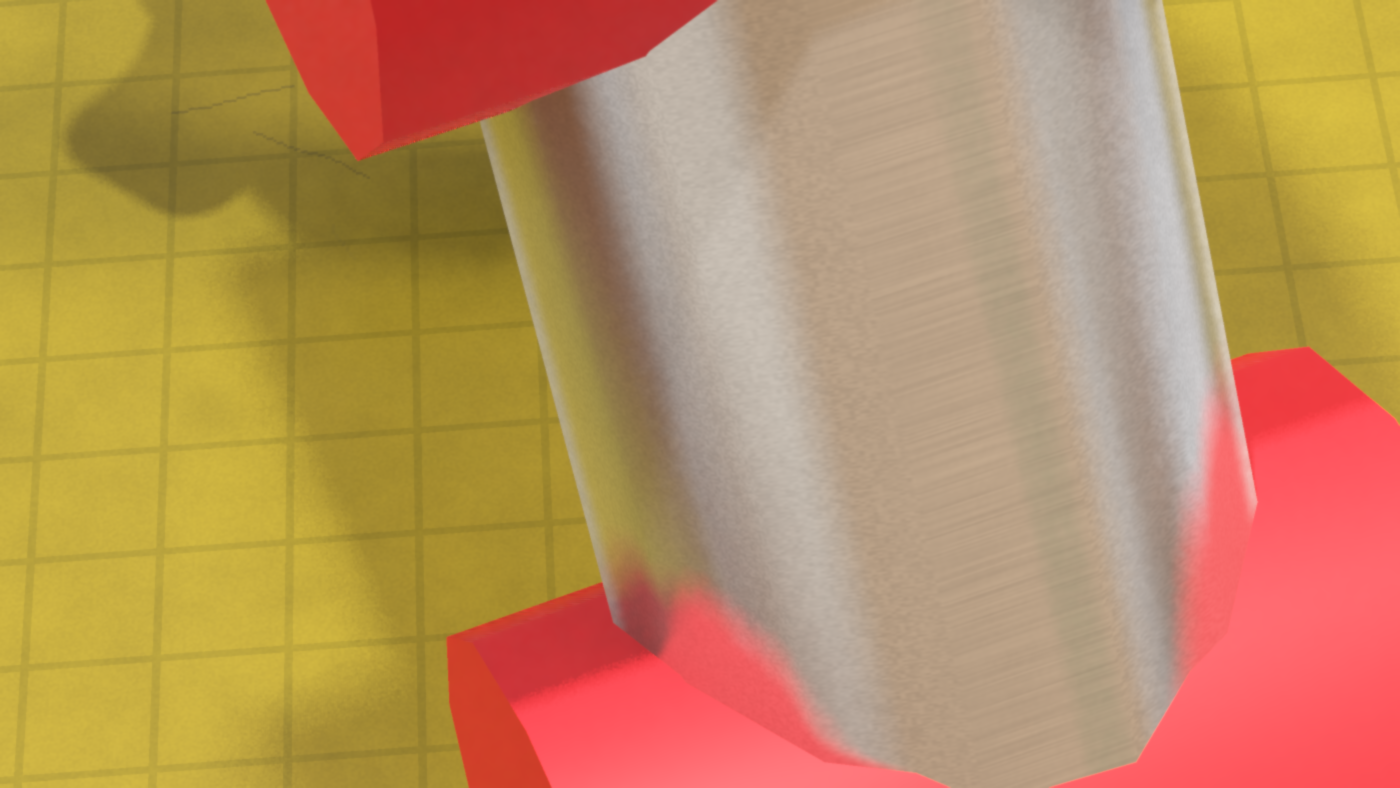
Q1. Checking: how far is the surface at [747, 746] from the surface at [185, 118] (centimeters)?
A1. 39.9

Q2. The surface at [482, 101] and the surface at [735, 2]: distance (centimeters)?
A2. 2.9

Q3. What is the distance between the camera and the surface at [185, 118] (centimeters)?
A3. 85.0

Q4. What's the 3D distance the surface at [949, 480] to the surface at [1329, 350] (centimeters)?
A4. 34.9

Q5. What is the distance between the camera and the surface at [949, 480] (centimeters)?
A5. 46.2

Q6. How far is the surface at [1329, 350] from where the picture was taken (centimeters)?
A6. 79.7

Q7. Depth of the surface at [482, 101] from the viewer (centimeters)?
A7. 43.8

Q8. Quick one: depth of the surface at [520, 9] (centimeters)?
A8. 42.4

